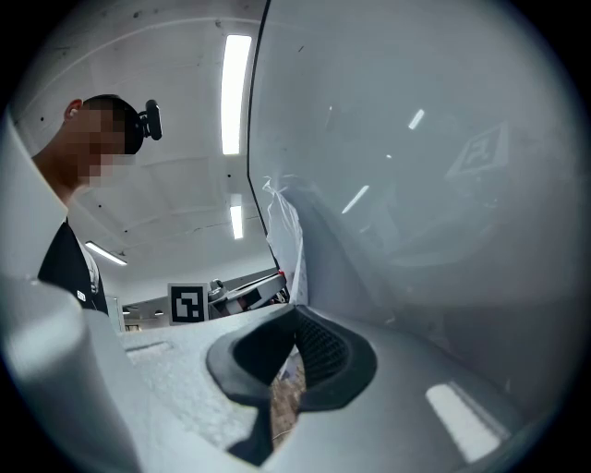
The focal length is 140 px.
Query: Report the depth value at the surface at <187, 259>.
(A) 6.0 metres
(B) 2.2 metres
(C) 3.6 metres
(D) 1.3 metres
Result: (C)
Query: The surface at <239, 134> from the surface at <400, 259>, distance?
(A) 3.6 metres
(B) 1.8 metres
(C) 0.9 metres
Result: (B)
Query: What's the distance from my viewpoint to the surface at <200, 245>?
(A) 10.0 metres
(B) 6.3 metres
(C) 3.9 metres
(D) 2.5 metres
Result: (C)
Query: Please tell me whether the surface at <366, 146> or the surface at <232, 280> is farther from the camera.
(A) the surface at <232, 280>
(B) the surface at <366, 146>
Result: (A)
